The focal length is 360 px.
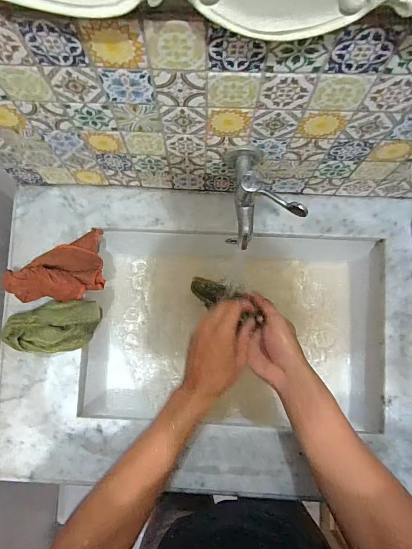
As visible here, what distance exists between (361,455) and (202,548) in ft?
0.87

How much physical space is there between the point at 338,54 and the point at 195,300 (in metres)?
0.45

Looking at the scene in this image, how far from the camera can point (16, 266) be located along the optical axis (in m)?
0.55

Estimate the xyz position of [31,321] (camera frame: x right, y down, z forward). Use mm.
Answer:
(-252, 68, 503)

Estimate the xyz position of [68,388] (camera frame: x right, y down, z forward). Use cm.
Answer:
(-20.7, 17.3, 52.1)

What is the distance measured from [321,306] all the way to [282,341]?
0.25m

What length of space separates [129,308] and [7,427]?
0.28 m

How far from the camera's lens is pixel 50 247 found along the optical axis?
555 mm

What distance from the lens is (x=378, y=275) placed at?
57.5cm

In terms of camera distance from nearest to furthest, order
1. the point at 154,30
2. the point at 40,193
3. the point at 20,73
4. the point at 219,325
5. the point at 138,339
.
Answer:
1. the point at 154,30
2. the point at 20,73
3. the point at 219,325
4. the point at 40,193
5. the point at 138,339

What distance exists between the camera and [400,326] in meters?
0.54

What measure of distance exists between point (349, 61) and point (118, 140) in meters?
0.26

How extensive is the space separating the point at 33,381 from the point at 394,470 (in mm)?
540

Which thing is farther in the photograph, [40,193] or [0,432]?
[40,193]

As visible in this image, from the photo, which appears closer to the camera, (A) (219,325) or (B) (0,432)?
(A) (219,325)

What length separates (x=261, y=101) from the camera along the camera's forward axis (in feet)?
1.20

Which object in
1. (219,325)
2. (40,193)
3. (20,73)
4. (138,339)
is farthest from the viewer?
(138,339)

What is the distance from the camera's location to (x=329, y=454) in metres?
0.41

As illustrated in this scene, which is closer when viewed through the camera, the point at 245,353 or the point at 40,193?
the point at 245,353

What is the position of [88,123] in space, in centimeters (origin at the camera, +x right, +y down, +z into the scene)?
(-13.2, -16.6, 41.3)

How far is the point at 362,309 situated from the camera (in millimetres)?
631

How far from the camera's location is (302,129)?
16.05 inches

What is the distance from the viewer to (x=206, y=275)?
0.68 meters
